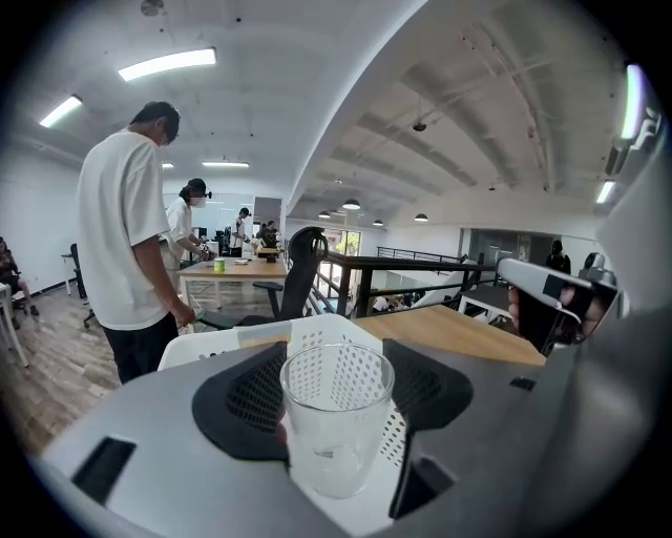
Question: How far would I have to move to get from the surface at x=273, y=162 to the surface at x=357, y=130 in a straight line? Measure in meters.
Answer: 2.98 metres

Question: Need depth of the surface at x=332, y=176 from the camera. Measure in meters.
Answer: 5.46 metres

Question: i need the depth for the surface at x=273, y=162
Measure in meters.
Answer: 4.53 metres

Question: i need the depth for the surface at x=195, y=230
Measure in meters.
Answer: 2.97 metres

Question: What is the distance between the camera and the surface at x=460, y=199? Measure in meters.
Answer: 4.89 metres

